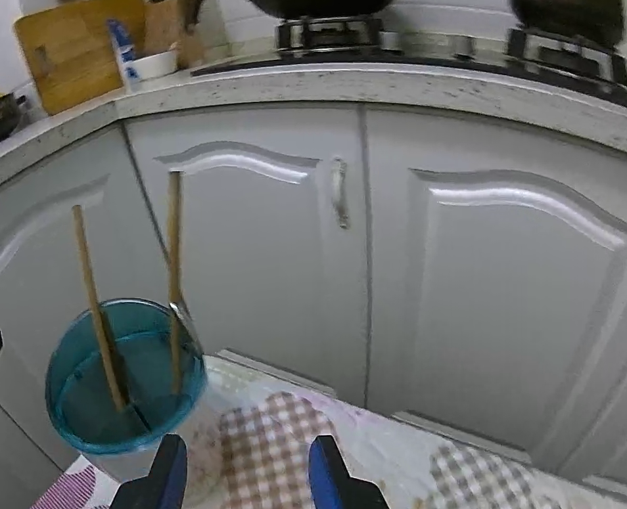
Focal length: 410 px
From the camera's point of view, which is nearer: the spot at pixel (163, 284) or the spot at pixel (374, 351)?
Answer: spot at pixel (374, 351)
From the camera's point of view, which is nearer: the spot at pixel (556, 345) or the spot at pixel (478, 350)?
Answer: spot at pixel (556, 345)
From the camera's point of view, which is nearer: the spot at pixel (243, 67) or the spot at pixel (440, 41)?
Answer: spot at pixel (243, 67)
